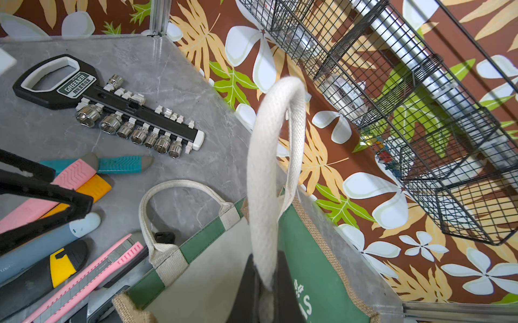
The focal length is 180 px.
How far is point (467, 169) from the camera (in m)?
0.358
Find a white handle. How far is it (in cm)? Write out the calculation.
Location: (285, 97)
Edge pixels: (258, 272), (286, 77)
Span in pixels = sqrt((286 - 258)**2 + (272 - 77)**2) = 197 px
Real span ~ 7.8 cm
Distance = focal length * real span / span in pixels = 180 * 7.8 / 197 = 7.1 cm
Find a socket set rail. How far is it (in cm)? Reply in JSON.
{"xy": [155, 128], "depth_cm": 40.3}
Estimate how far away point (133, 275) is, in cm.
27.4
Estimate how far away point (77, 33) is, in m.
0.473
